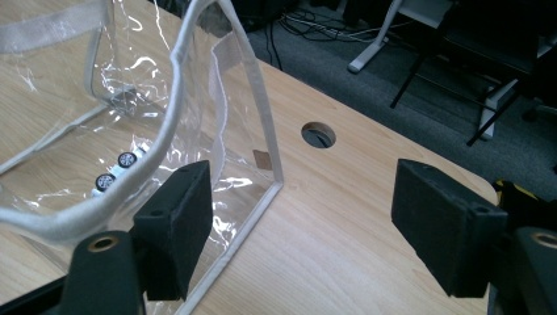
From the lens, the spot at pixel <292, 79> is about 46.1 centimetres away.
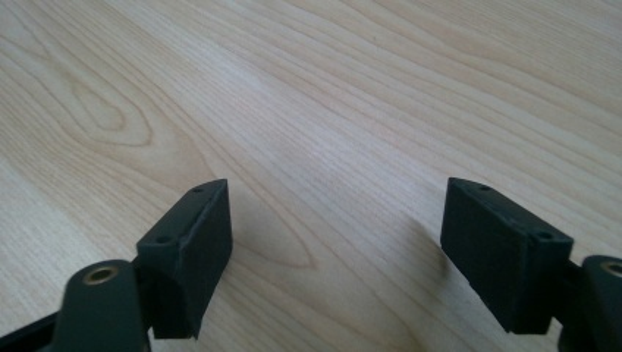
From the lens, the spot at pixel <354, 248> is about 10.7 centimetres away.
